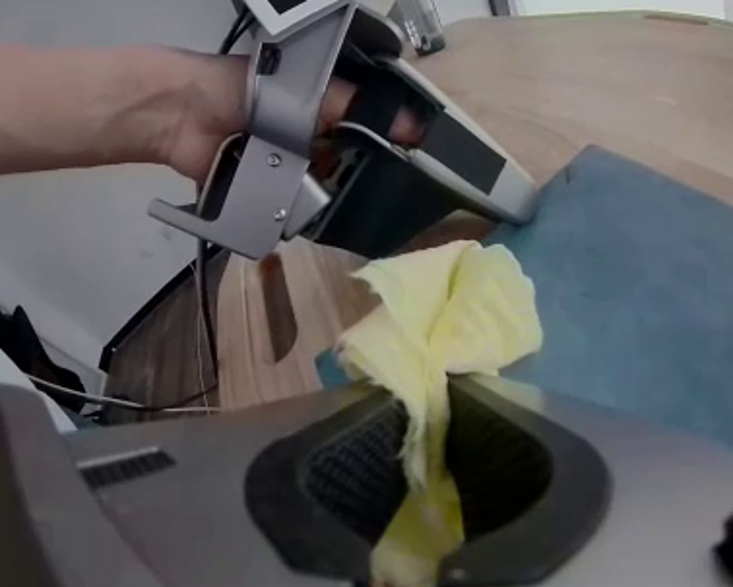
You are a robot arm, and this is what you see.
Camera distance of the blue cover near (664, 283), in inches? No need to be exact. 3 inches.
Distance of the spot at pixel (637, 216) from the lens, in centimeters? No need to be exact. 10 centimeters.
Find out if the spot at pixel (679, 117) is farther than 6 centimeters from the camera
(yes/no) Yes.
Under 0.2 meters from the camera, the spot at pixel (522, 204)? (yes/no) Yes.
